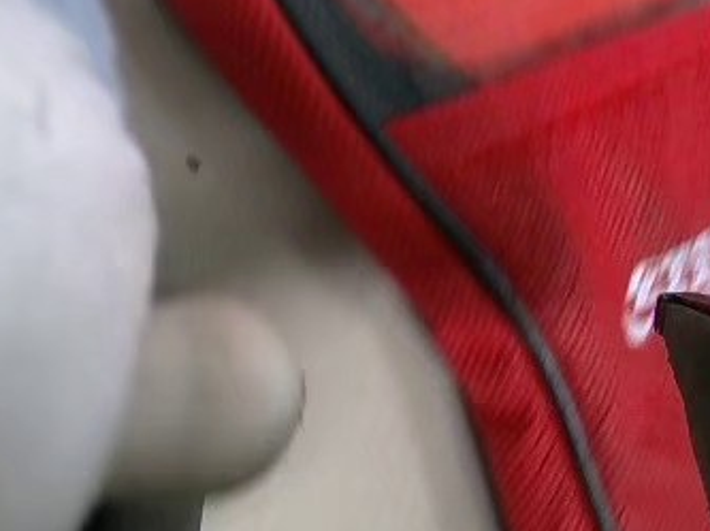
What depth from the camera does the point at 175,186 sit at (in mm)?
109

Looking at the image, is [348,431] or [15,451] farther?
[348,431]

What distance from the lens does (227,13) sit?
0.351 feet

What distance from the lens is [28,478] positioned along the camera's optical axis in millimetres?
65

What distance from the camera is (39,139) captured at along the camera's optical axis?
0.233 ft

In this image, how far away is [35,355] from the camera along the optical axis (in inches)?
2.62

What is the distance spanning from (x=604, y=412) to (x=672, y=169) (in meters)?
0.041

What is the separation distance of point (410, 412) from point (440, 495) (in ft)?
0.052

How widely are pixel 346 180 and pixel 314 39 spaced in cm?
2.0

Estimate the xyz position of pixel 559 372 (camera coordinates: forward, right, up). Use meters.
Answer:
(0.132, 0.032, -0.016)

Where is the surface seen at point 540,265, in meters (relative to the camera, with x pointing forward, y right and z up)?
(0.130, 0.028, 0.000)

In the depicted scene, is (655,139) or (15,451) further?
(655,139)

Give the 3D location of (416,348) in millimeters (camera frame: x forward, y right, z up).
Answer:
(135, 10, -13)

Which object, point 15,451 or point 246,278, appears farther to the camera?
point 246,278

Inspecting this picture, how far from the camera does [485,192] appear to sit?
4.92 inches

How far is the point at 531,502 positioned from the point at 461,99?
67 mm

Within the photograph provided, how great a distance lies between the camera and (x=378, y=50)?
0.381 ft

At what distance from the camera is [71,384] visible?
68 mm

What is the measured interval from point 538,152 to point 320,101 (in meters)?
0.036

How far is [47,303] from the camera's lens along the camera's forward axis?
0.068 metres

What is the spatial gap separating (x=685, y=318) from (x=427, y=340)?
1.63 inches
